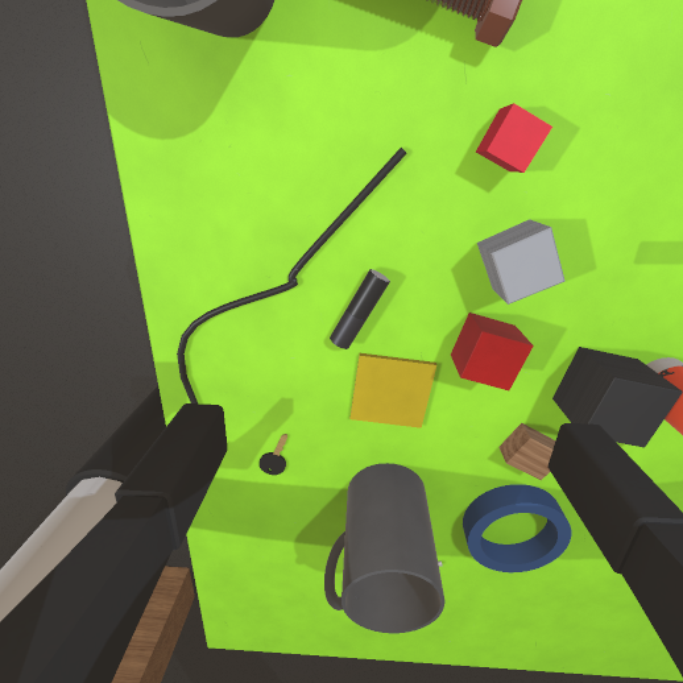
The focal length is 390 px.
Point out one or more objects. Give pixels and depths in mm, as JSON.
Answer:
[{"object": "tile", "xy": [392, 389], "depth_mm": 341}, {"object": "cube", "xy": [521, 260], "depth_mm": 255}, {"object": "block", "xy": [616, 396], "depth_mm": 278}, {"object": "bolt", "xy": [474, 0], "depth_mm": 216}, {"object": "battery", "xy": [359, 309], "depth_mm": 298}]

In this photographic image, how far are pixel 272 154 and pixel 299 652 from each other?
0.616 metres

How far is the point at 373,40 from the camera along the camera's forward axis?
0.798ft

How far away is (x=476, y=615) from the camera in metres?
0.478

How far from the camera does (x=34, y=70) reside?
105.4cm

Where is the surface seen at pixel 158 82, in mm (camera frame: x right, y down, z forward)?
(-119, -169, 260)

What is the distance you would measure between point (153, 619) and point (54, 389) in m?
1.058

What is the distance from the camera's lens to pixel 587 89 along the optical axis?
0.246m

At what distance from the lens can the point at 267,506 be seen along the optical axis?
418mm

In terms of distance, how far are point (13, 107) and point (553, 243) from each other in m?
1.449

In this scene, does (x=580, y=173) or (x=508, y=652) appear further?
(x=508, y=652)

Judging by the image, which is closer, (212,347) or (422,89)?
(422,89)

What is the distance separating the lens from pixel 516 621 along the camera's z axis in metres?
0.479

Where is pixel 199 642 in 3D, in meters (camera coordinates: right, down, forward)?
(-0.786, 1.672, 2.150)

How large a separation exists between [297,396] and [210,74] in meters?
0.248

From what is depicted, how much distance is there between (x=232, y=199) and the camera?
11.33 inches

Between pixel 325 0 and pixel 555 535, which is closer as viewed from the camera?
pixel 325 0

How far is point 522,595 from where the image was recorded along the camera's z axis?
457 millimetres
